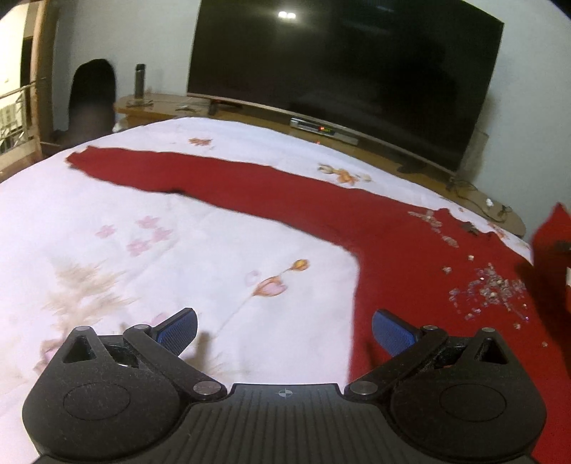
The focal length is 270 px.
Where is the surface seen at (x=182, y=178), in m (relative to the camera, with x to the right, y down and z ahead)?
(-0.129, -0.084, 0.308)

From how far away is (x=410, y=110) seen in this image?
31.68 inches

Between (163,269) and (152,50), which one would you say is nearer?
(163,269)

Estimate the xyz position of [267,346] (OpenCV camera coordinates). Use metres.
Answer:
(-0.012, 0.068, 0.173)

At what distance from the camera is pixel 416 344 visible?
0.274ft

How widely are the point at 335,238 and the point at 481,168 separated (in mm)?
1208

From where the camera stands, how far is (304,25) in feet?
2.41

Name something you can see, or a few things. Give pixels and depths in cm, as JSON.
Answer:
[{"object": "metal bottle", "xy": [139, 80], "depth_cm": 115.8}, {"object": "low wooden console", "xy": [380, 158], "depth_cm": 93.9}, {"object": "large dark television", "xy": [339, 71], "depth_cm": 81.1}, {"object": "red knit sweater", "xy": [403, 250], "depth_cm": 29.7}, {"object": "white floral bedsheet", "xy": [178, 250], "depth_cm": 22.3}, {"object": "dark chair", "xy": [93, 96], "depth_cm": 132.0}]

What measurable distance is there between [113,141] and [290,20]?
81.2cm

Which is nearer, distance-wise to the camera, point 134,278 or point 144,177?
point 134,278

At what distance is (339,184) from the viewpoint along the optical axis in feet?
1.34

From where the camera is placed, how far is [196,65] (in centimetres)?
94.2

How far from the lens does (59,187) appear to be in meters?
0.25

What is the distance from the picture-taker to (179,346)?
0.12 metres

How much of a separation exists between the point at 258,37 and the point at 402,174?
76.2 centimetres

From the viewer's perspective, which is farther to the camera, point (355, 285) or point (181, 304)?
point (355, 285)

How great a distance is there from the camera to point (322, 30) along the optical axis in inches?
28.72

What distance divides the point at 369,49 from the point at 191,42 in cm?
100.7
